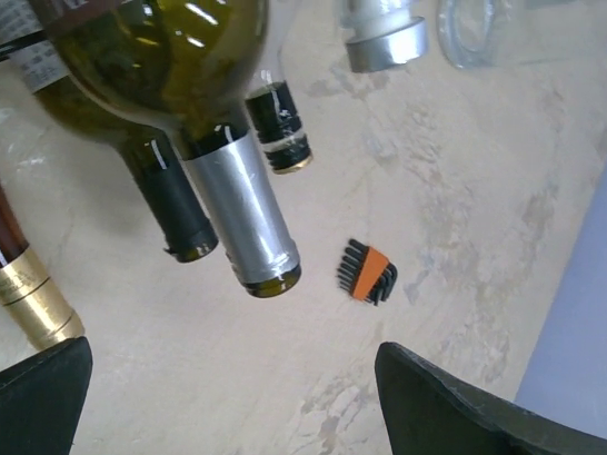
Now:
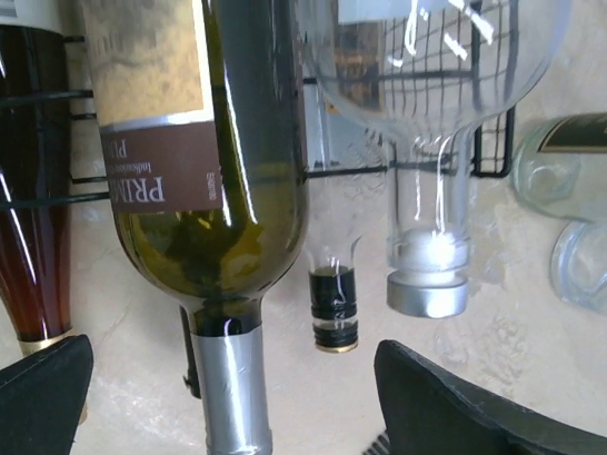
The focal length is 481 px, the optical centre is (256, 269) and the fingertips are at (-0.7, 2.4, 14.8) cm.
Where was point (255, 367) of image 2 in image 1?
[261, 173]
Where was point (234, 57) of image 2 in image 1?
out of view
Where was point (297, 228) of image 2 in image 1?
[264, 10]
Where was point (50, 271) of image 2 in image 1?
out of view
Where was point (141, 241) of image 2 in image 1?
[102, 65]
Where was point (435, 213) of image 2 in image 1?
out of view
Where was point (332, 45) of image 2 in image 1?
out of view
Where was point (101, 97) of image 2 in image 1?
out of view
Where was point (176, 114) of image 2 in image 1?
out of view
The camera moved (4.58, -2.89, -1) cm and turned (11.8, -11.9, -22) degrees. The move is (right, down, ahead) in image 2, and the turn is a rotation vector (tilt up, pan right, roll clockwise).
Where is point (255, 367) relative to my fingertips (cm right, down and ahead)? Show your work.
Same point in image 1: (261, 173)
Lens distortion: small
Corrected for the turn = (261, 173) rotated by (-11.8, 11.9, 22) degrees = (377, 298)
Disparity in x = 377 - 255 = 122 px
Pixels from centre = 377 - 256 = 121 px
Depth = (focal length * move right - pixels from centre * move ahead) / disparity = (481 * 4.58 - 121 * (-1)) / 122 = (2202.98 - (-121)) / 122 = 2323.98 / 122 = 19.0 cm
Right of the camera = (x - centre x) * depth / focal length = (255 - 256) * 19.0 / 481 = 0.0 cm
Down from the camera = (y - centre y) * depth / focal length = (367 - 269) * 19.0 / 481 = 3.9 cm
Offset = (right, down, depth) - fingertips = (0.0, 3.9, 19.0) - (-0.7, 2.4, 14.8) = (0.7, 1.5, 4.2) cm
If I closed now, would that point be between the fingertips? no
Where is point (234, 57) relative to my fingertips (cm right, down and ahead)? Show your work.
Same point in image 1: out of view, so can't triangulate
Depth by eye: about 14.2 cm
Right of the camera = (x - centre x) * depth / focal length = (234 - 256) * 14.2 / 481 = -0.6 cm
Down from the camera = (y - centre y) * depth / focal length = (57 - 269) * 14.2 / 481 = -6.3 cm
Offset = (right, down, depth) - fingertips = (-0.6, -6.3, 14.2) - (-0.7, 2.4, 14.8) = (0.1, -8.7, -0.6) cm
If I closed now, would that point be between the fingertips? no
